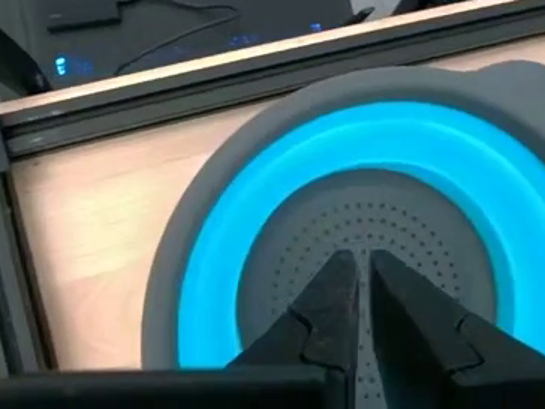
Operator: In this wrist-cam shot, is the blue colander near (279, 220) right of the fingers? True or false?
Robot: false
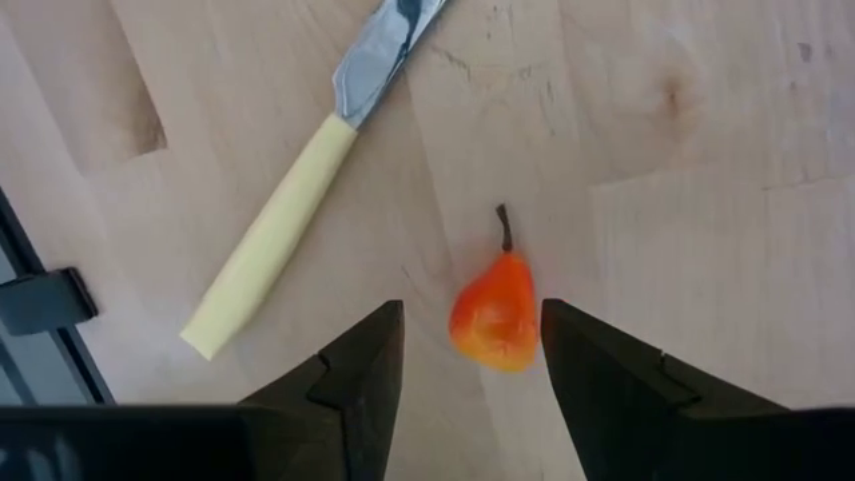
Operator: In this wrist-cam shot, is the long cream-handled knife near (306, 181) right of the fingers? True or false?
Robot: false
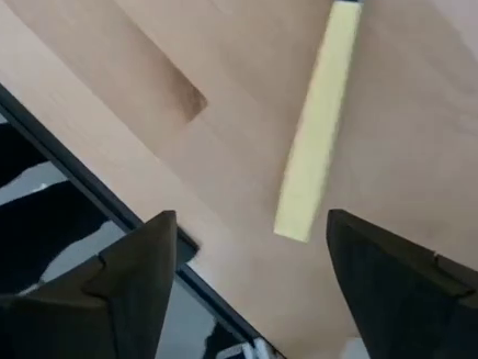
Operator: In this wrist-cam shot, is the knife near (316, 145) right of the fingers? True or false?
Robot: true
